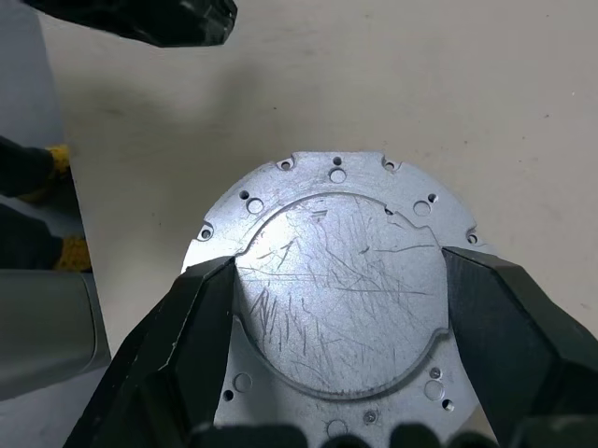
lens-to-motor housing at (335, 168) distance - 4 in
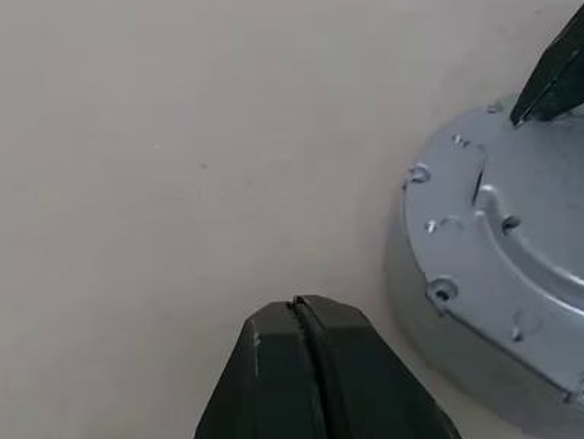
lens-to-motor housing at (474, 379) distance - 5 in
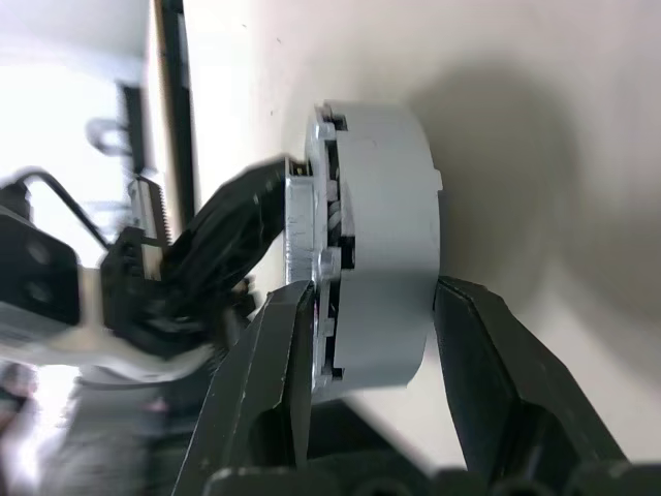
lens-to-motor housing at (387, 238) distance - 4 in
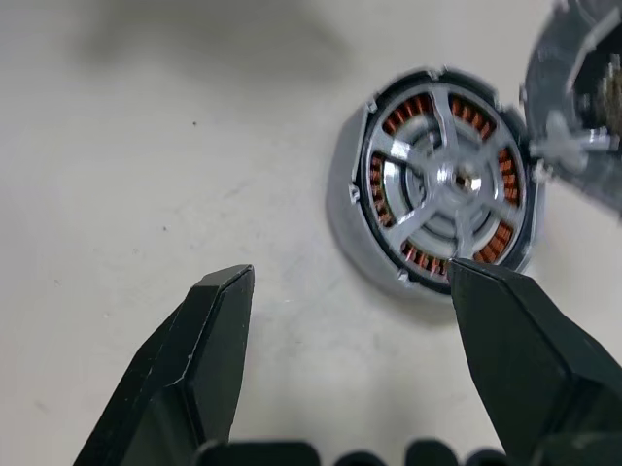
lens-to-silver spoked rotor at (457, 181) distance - 6 in
